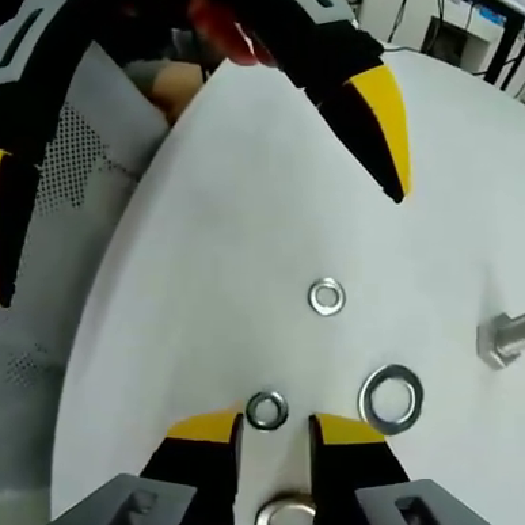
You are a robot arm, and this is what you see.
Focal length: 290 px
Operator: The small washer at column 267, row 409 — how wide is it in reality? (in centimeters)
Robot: 2.0 cm
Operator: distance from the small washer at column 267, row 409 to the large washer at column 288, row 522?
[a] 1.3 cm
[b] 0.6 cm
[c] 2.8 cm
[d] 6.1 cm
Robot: d
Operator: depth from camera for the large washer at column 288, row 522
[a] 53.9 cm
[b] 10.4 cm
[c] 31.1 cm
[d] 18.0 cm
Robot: b
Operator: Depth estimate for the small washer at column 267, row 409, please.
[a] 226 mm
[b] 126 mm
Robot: b
